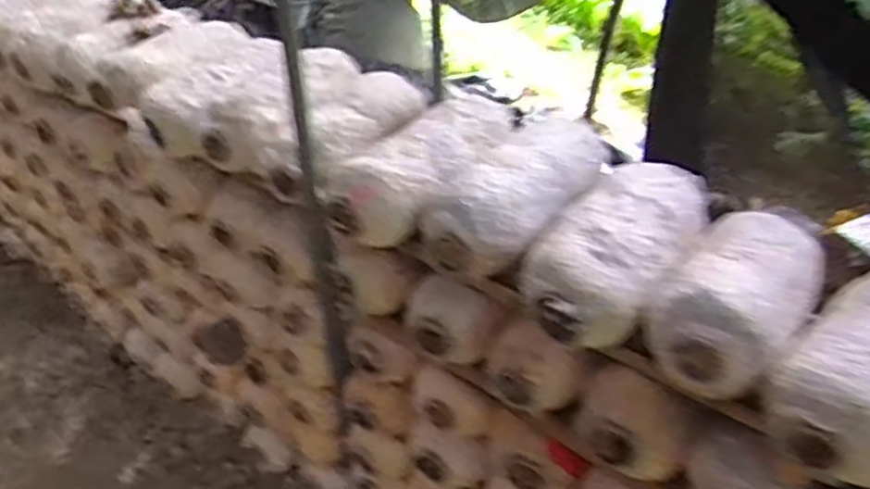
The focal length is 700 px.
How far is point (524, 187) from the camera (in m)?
0.962
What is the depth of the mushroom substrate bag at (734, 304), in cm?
85.6
